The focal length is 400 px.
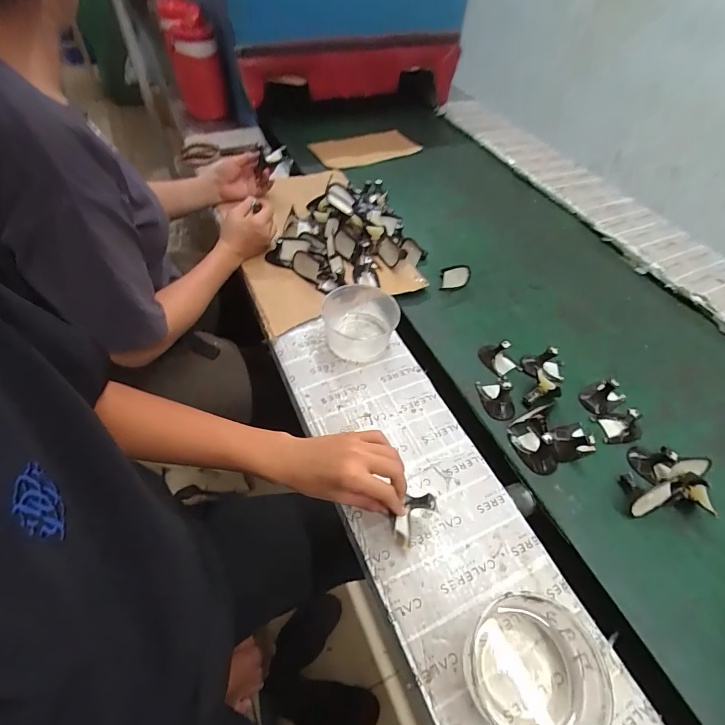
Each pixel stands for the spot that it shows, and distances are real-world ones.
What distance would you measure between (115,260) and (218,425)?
24.3 centimetres

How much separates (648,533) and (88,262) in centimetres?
77.1

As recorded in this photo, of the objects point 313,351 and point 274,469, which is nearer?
point 274,469

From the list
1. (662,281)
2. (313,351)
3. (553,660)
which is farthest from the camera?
(662,281)

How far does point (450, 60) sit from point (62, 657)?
5.460 feet

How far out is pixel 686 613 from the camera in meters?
0.45

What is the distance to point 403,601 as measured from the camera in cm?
42.3

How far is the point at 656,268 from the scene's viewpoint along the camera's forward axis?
2.814 ft

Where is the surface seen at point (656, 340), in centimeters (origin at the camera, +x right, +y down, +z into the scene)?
(53.5, -4.0, 71.9)

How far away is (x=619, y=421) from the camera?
0.60 meters

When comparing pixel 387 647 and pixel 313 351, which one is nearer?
pixel 313 351

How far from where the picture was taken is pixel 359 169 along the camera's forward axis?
116.3cm

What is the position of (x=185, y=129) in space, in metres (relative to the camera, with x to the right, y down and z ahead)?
(-0.518, -0.681, 1.157)

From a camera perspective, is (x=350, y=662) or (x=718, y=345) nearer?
(x=718, y=345)

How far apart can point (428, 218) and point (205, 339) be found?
2.571 feet

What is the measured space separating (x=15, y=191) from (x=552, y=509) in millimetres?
730

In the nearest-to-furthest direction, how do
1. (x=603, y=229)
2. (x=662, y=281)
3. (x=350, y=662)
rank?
(x=662, y=281) → (x=603, y=229) → (x=350, y=662)

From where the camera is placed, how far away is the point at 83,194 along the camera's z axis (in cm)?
44.1

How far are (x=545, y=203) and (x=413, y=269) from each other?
1.725ft

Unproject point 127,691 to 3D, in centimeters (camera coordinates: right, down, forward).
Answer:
(-15.7, 22.0, 26.4)

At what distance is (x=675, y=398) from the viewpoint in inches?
25.33

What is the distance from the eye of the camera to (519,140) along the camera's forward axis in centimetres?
120.2

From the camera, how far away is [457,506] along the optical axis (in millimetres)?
487
